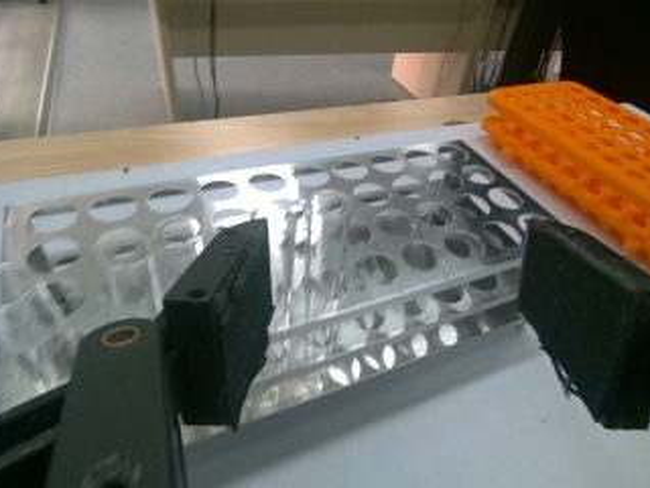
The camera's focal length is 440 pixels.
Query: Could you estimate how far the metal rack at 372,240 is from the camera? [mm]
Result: About 197mm from the camera.
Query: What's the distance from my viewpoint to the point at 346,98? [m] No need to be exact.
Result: Depth: 2.08m.
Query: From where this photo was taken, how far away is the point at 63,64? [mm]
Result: It's 2128mm away.
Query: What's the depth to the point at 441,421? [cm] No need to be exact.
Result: Around 21cm.
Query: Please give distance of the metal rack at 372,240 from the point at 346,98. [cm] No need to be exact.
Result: Best guess: 200cm.
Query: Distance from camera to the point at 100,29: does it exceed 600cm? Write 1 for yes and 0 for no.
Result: 0
